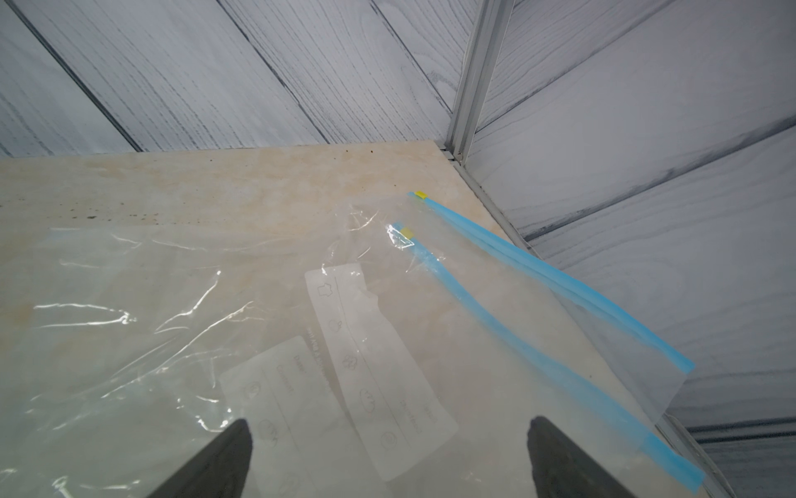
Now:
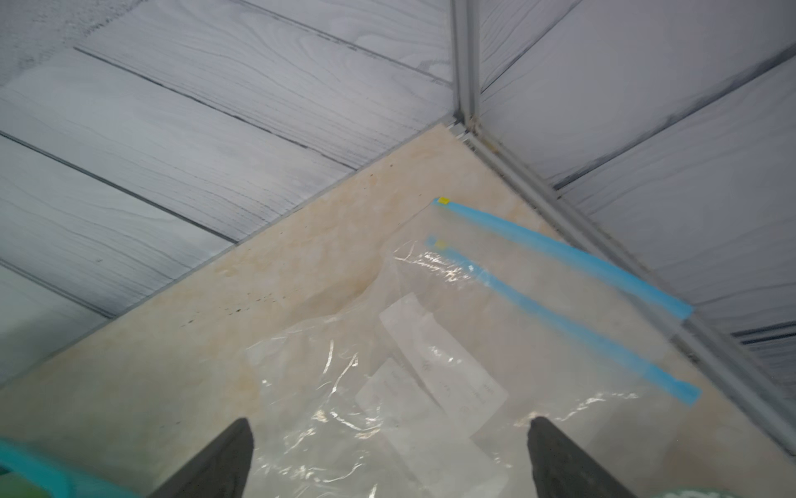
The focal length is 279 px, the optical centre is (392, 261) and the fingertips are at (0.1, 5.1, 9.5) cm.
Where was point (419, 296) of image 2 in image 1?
[366, 273]
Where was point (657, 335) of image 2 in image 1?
[636, 404]
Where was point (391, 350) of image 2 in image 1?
[307, 325]
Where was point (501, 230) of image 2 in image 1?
[478, 238]
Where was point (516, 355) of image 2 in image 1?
[475, 380]
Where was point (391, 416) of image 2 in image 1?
[271, 420]
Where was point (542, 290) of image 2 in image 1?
[512, 315]
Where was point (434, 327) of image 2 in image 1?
[376, 315]
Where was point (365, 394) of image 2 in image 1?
[240, 375]
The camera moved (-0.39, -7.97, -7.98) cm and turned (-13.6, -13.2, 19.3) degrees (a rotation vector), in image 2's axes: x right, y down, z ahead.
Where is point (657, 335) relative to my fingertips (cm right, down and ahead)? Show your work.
In image 1: (636, 404)
Lens distortion: small
Without the rotation = (636, 404) rotated by (13.6, 13.2, -19.3) degrees = (791, 241)
Shift in x = 791 - 657 = 134 px
Pixels from centre = 791 - 392 = 399 px
Depth = (focal length · move right - pixels from centre · move ahead) / shift = (279 · (-0.39) - 399 · (-7.98)) / 134 = (-108.81 - (-3184.02)) / 134 = 3075.21 / 134 = 22.9 cm
Right of the camera ≈ 21.8 cm
Down from the camera ≈ 5.7 cm
From the fingertips = (right, down, depth) - fingertips = (21.8, 5.7, 22.9) - (0.1, 5.1, 9.5) = (21.7, 0.6, 13.4) cm
Between the fingers? no
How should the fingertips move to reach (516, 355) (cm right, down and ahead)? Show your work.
In image 1: (475, 380)
Lens distortion: small
Without the rotation = (475, 380) rotated by (13.6, 13.2, -19.3) degrees = (570, 271)
Shift in y = 271 - 355 = -84 px
Pixels from centre = 271 - 261 = 10 px
Depth = (focal length · move down - pixels from centre · move ahead) / shift = (279 · (-7.97) - 10 · (-7.98)) / (-84) = (-2223.63 - (-79.8)) / (-84) = -2143.83 / (-84) = 25.5 cm
Right of the camera ≈ 11.4 cm
Down from the camera ≈ 8.0 cm
From the fingertips = (right, down, depth) - fingertips = (11.4, 8.0, 25.5) - (0.1, 5.1, 9.5) = (11.3, 2.9, 16.0) cm
Between the fingers? no
